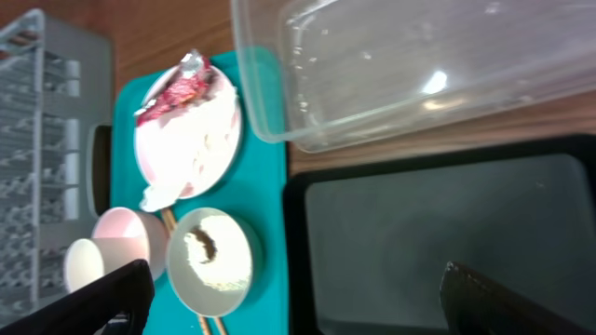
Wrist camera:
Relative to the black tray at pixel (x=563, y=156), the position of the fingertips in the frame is lower.
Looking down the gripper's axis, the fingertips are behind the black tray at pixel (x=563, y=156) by 162 mm.
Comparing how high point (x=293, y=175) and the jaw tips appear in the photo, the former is higher.
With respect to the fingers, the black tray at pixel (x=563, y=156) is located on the right.
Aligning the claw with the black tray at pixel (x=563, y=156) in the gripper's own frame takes 224 mm right and 26 mm down.
